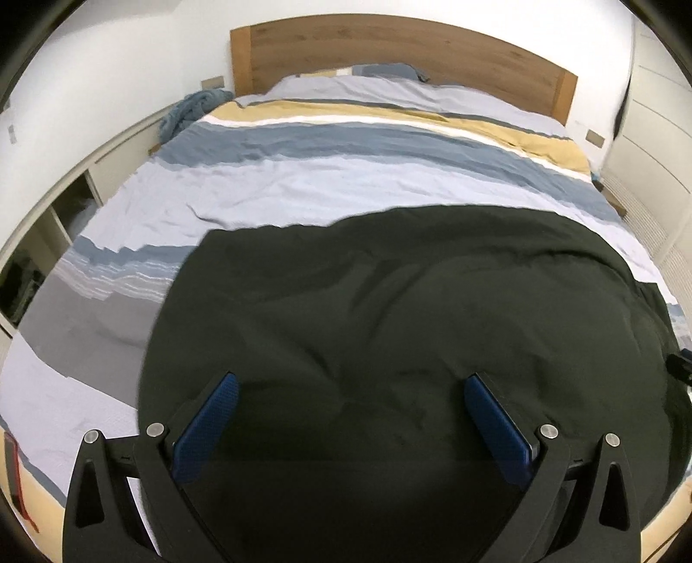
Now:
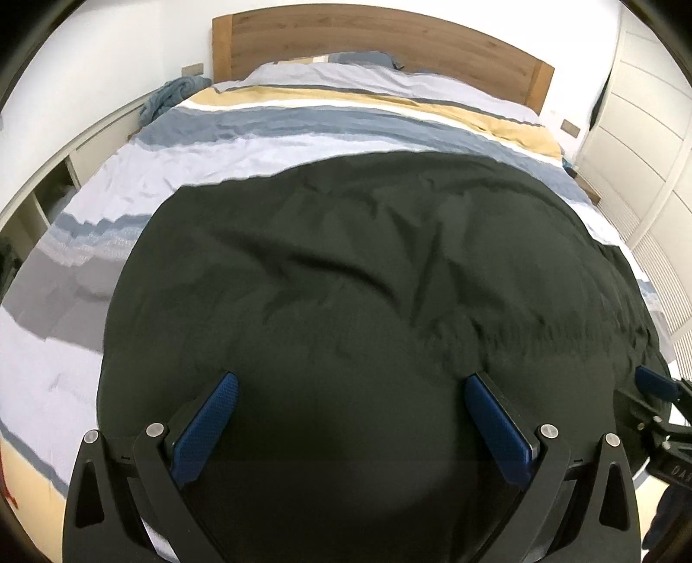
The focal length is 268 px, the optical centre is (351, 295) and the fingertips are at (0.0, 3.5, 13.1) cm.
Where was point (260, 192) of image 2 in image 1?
[305, 246]
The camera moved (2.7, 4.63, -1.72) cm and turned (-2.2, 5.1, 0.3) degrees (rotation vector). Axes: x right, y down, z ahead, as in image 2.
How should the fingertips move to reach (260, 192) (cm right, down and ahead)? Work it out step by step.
Same point in image 1: (305, 246)
Lens distortion: too large to triangulate
Estimated depth ≈ 18.4 cm
Right of the camera ≈ -6.9 cm
Down from the camera ≈ -7.8 cm
Offset = (right, down, depth) − fingertips = (-6.9, -7.8, 18.4) − (0.0, 3.5, 13.1) = (-6.9, -11.3, 5.3) cm
Between the fingers? no
